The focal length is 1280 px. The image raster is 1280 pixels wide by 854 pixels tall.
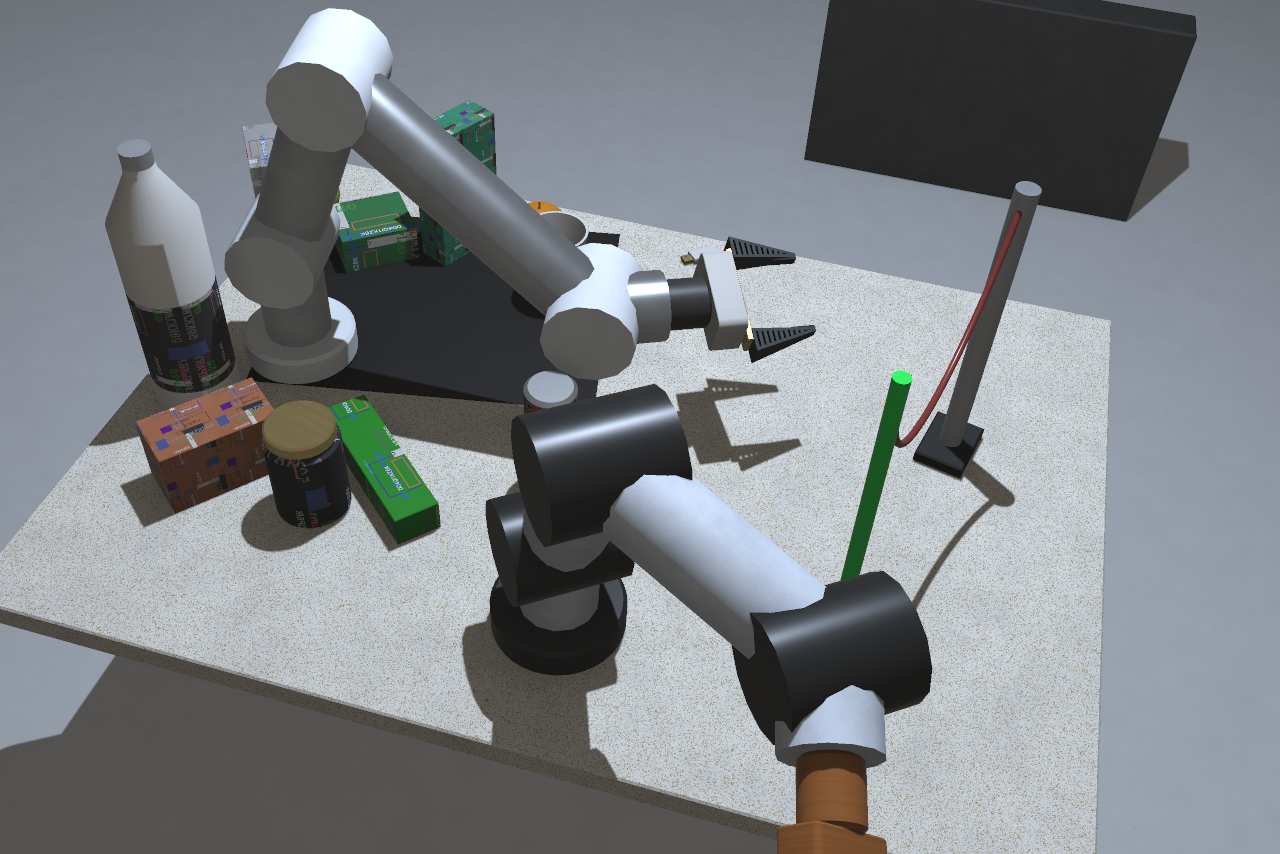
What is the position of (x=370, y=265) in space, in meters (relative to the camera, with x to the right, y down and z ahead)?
(-0.329, -0.197, 1.567)

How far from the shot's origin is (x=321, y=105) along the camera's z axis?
1.171 m

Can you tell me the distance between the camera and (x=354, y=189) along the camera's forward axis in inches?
66.29

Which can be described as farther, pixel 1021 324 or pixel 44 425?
pixel 44 425

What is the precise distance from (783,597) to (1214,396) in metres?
1.842

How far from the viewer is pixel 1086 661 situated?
3.961 ft

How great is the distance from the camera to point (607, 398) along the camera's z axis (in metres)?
0.922

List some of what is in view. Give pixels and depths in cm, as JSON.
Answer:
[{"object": "box", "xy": [385, 471], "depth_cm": 128.7}]

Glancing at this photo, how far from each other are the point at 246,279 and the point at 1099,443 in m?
0.933

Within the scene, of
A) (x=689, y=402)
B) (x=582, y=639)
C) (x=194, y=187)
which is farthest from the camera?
(x=194, y=187)

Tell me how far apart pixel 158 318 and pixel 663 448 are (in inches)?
24.95

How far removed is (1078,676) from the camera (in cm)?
119.5

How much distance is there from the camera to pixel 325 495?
4.087 feet

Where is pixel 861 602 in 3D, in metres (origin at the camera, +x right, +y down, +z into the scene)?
(0.150, 0.119, 0.872)

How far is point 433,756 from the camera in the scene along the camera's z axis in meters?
1.811

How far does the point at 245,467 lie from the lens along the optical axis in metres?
1.299

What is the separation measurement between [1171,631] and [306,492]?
1.427 m

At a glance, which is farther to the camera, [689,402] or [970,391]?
[689,402]
